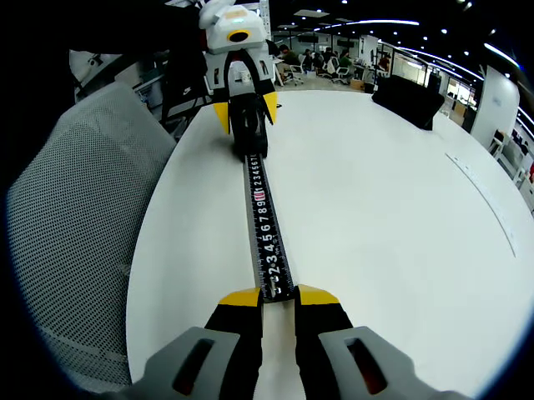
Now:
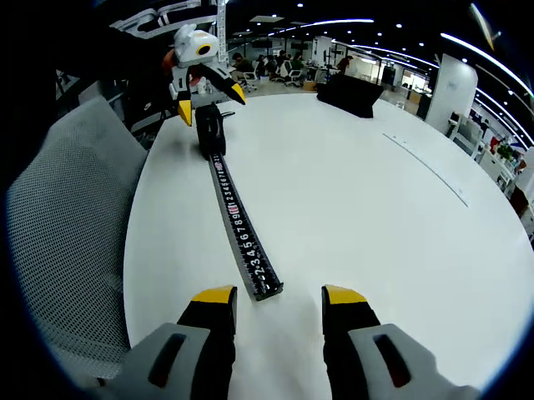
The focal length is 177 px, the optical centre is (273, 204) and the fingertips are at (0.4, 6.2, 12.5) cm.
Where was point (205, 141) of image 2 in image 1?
[241, 135]
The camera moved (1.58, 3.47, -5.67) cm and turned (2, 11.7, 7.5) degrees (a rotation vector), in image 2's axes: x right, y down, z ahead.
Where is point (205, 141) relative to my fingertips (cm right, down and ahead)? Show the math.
In image 1: (241, 135)
Lens distortion: too large to triangulate
Estimated depth ≈ 26.8 cm
Right of the camera ≈ -11.4 cm
Down from the camera ≈ -10.7 cm
Offset = (right, down, depth) − fingertips = (-11.4, -10.7, 26.8) − (0.4, 6.2, 12.5) = (-11.8, -16.9, 14.3) cm
Between the fingers? no
